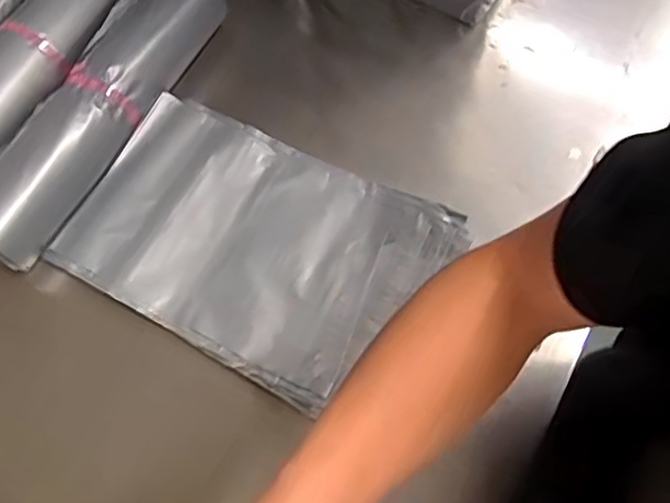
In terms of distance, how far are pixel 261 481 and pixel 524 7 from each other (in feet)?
2.256

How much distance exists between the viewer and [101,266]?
0.693 m

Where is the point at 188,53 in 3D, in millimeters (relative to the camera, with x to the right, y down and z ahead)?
(-194, -263, 871)

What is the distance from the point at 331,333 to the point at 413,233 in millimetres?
137

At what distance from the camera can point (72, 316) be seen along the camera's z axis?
752 mm

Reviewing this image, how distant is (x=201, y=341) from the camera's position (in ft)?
2.175

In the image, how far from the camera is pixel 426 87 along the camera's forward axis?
989 millimetres

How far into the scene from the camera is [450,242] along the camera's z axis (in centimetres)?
70.2

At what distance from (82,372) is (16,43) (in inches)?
15.00

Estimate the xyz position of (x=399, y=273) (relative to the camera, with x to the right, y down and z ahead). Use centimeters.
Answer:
(6.6, 2.3, 68.9)

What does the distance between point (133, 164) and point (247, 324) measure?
239 millimetres

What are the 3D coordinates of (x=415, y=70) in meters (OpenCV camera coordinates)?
(0.117, -0.264, 0.970)

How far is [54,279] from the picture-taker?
743 millimetres

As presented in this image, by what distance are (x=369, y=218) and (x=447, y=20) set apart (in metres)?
0.323

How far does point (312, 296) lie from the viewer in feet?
2.236

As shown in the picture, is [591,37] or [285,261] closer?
[285,261]

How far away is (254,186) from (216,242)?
77 millimetres

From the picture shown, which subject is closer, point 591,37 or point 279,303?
point 279,303

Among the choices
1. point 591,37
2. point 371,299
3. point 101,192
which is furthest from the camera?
point 591,37

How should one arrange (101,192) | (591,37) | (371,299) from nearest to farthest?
(371,299)
(101,192)
(591,37)

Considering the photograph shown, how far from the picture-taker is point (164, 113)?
780 millimetres

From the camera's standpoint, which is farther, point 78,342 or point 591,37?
point 591,37

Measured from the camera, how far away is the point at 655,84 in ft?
2.697
